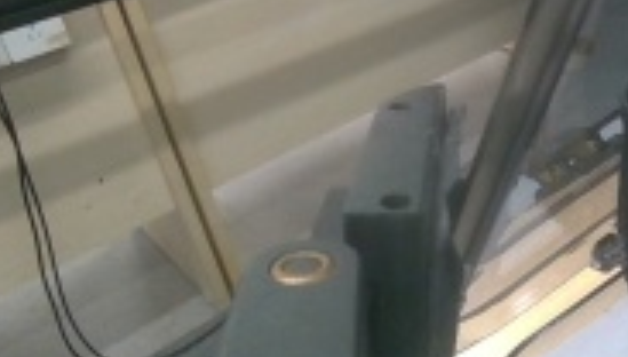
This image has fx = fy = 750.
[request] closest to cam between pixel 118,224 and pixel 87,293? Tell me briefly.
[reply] Closer: pixel 118,224
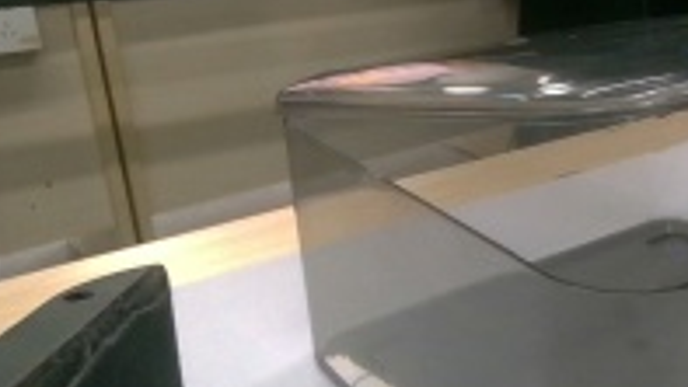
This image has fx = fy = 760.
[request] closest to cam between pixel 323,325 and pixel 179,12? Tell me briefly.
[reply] Closer: pixel 323,325
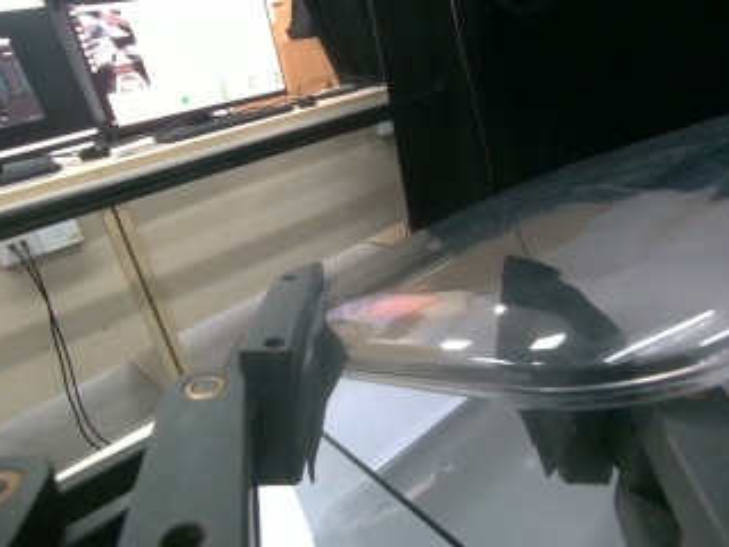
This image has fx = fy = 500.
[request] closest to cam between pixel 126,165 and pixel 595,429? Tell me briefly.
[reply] Closer: pixel 595,429
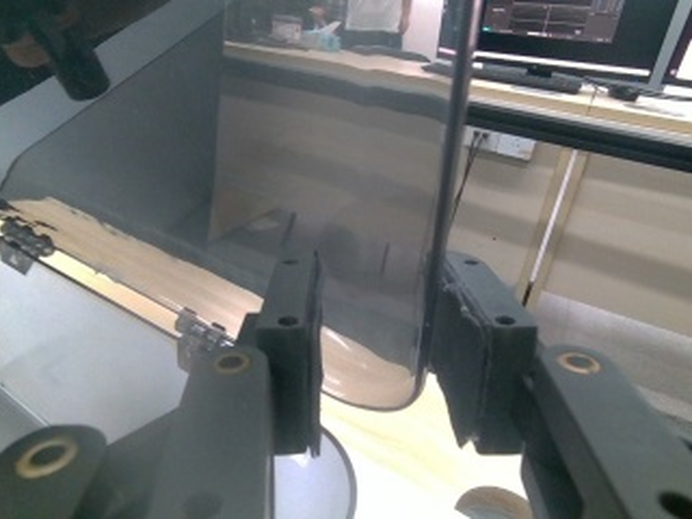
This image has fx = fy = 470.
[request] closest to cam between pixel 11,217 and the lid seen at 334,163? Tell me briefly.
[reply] Closer: the lid seen at 334,163
